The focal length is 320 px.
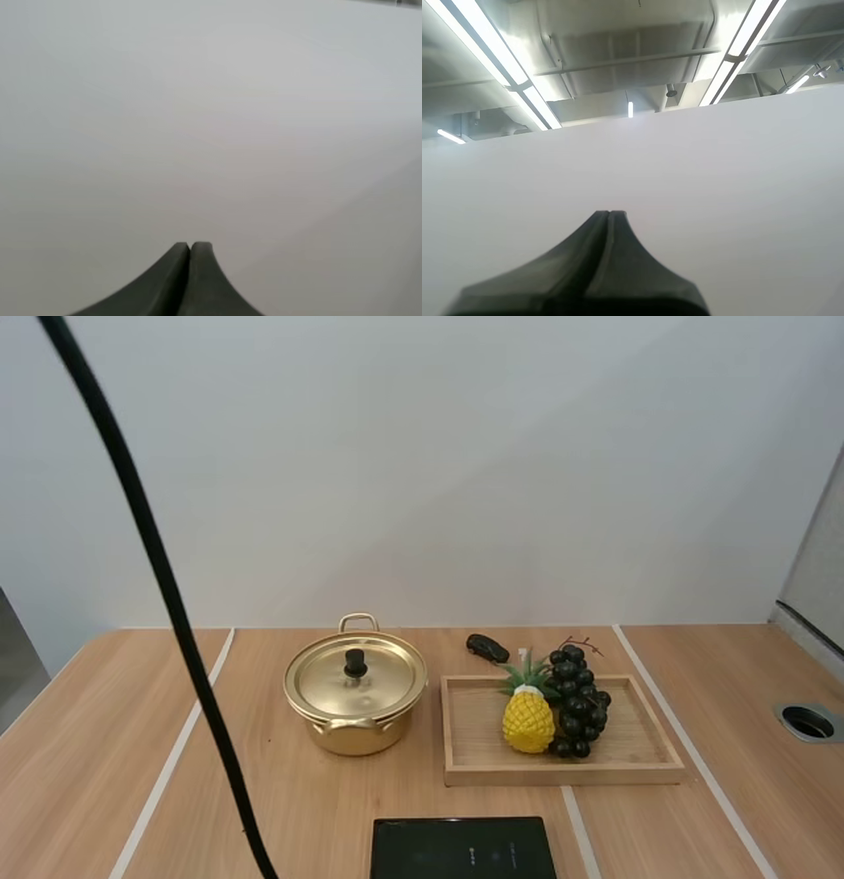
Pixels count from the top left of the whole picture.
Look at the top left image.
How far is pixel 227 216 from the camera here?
0.468 meters

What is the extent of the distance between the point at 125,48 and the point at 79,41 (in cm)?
6.4

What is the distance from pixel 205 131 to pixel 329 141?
7.35 inches

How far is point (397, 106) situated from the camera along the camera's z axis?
18.49 inches

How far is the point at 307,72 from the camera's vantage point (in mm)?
469

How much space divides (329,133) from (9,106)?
46.1 centimetres

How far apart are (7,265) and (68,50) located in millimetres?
323

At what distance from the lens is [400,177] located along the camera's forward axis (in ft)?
1.542

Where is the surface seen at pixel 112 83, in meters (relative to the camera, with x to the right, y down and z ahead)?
(-0.139, -0.106, 0.460)

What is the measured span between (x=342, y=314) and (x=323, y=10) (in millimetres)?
472

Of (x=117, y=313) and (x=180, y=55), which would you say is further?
(x=180, y=55)

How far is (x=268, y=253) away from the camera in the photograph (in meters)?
0.471

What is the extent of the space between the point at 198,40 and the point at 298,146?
8.41 inches

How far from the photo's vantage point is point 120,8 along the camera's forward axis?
462 millimetres

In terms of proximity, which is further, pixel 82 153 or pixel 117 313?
pixel 82 153

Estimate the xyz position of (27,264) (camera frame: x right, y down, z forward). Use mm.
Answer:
(-267, 155, 466)

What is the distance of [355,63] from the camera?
0.471 meters

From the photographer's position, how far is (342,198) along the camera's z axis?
0.469 m

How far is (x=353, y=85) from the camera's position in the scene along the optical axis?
47.0 centimetres

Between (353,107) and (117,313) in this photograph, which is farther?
(353,107)

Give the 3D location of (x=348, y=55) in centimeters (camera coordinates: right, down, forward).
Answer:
(20.8, -15.6, 47.2)
